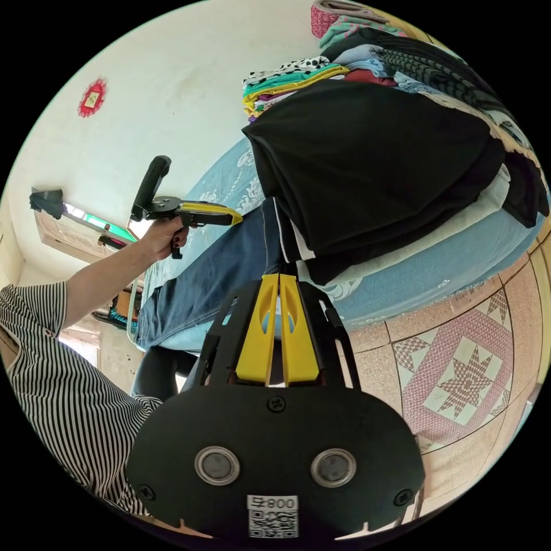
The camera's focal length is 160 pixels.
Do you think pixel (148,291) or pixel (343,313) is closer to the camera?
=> pixel (343,313)
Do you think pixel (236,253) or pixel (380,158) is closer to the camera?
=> pixel (380,158)
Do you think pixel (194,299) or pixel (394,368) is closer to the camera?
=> pixel (194,299)
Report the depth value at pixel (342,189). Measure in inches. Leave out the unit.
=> 6.7
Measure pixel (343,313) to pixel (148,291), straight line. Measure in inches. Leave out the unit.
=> 59.1
